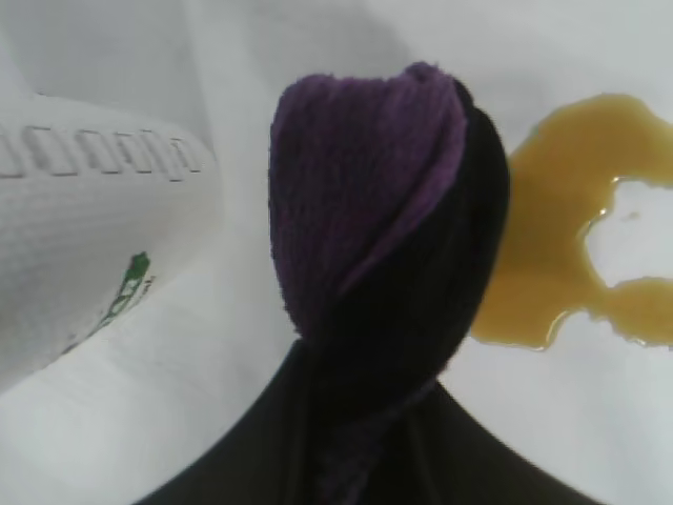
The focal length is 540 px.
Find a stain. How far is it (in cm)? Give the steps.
Pixel: (599, 141)
Endpoints: (572, 104), (572, 311)
Size in pixels = 311 - 104 = 207 px
Physical size ≈ 5.8 cm
Depth = focal length × physical size / size in pixels = 540 × 5.8 / 207 = 15.1 cm
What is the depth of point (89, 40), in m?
0.19
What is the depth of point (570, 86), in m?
0.15
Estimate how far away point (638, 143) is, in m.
0.14
